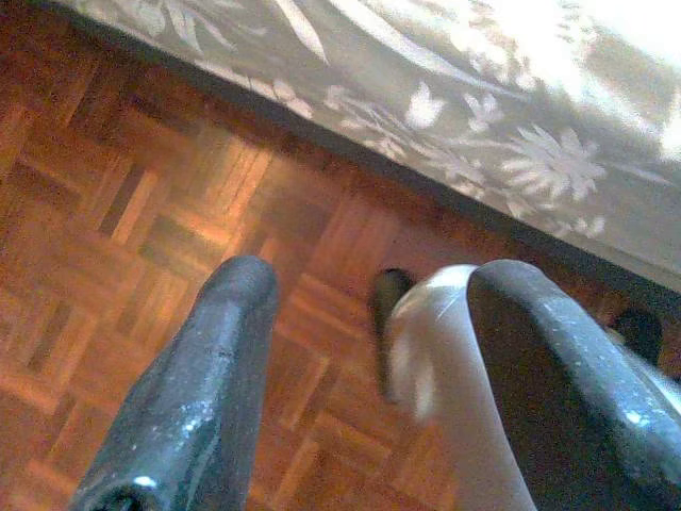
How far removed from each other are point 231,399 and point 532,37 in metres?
0.29

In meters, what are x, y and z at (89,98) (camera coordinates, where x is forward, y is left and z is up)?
(0.713, 0.422, 0.255)

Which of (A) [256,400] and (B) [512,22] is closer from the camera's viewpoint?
(A) [256,400]

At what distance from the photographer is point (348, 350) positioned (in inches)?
26.73

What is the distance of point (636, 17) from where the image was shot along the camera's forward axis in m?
0.24

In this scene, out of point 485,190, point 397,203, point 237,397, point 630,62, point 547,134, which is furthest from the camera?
point 397,203

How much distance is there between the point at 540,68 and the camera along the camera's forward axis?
0.27 metres

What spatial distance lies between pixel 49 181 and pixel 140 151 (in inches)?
6.61

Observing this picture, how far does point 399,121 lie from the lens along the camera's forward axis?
0.39m

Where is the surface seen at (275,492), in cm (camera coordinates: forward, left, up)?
(68.9, 10.9, -39.2)

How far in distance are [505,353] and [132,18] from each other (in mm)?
520

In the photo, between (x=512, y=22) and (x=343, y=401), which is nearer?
(x=512, y=22)

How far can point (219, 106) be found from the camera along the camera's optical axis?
0.69 metres

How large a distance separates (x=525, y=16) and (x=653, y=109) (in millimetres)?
98

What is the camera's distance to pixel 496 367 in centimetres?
9.2

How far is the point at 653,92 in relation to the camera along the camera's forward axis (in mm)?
256

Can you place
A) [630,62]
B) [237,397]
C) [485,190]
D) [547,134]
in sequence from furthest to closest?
[485,190], [547,134], [630,62], [237,397]

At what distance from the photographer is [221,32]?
1.301 ft

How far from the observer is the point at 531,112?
30.2cm

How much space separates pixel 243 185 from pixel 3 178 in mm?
418

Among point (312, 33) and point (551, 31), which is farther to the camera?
point (312, 33)

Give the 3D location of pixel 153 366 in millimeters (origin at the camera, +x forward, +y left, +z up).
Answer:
(63, 28, -17)

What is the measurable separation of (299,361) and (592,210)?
0.47m
